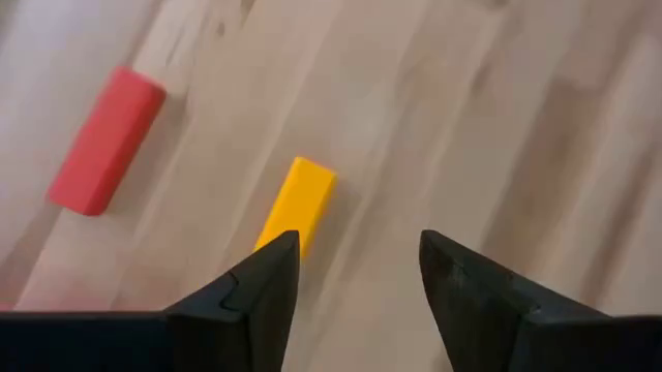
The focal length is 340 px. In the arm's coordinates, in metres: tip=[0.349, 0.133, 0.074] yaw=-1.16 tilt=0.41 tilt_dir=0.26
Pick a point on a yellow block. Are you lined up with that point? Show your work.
Yellow block: at (300, 207)
Going straight down, the gripper lands at: (342, 230)
Offset right in the image ≈ -0.024 m
Offset up in the image ≈ 0.014 m
Image right, in the arm's axes = (cos(yaw), sin(yaw)) = (cos(-1.16), sin(-1.16)) = (0.399, -0.917)
Image up, in the arm's axes = (-sin(yaw), cos(yaw)) = (0.917, 0.399)
Move = offset right · image right + offset up · image up = -0.024 · (0.399, -0.917) + 0.014 · (0.917, 0.399) = (0.003, 0.028) m
New position = tip + move = (0.349, 0.133) + (0.003, 0.028) = (0.352, 0.161) m
Length of the move = √(0.003² + 0.028²) = 0.028 m
Lined up (within 0.02 m)? 0.028 ≥ 0.02, so no
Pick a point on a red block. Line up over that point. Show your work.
Red block: at (106, 140)
Going straight down, the gripper lands at: (342, 230)
Offset right in the image ≈ -0.119 m
Offset up in the image ≈ 0.047 m
Image right, in the arm's axes = (cos(yaw), sin(yaw)) = (cos(-1.16), sin(-1.16)) = (0.399, -0.917)
Image up, in the arm's axes = (-sin(yaw), cos(yaw)) = (0.917, 0.399)
Move = offset right · image right + offset up · image up = -0.119 · (0.399, -0.917) + 0.047 · (0.917, 0.399) = (-0.004, 0.128) m
New position = tip + move = (0.349, 0.133) + (-0.004, 0.128) = (0.345, 0.261) m
Length of the move = √((-0.004)² + 0.128²) = 0.128 m
Lined up to begin with (within 0.02 m)? 0.128 ≥ 0.02, so no
